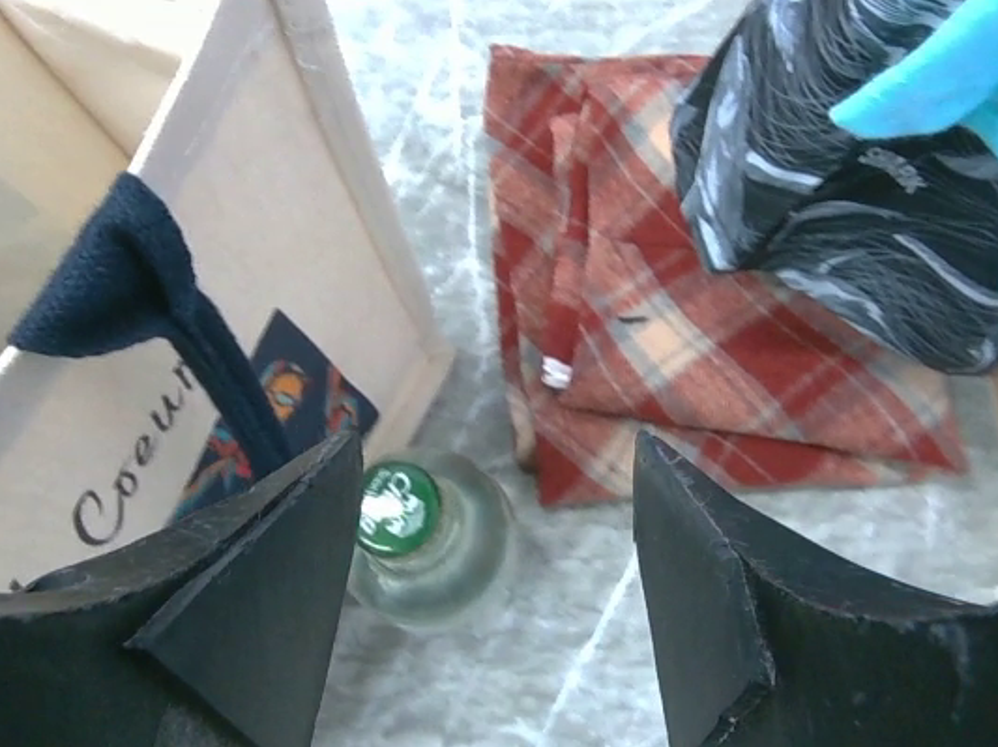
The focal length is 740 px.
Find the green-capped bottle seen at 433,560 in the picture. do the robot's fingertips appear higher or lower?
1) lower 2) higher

2

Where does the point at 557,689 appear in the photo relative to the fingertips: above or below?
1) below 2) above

1

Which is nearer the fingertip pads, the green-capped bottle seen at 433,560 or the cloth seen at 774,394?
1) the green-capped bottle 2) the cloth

1

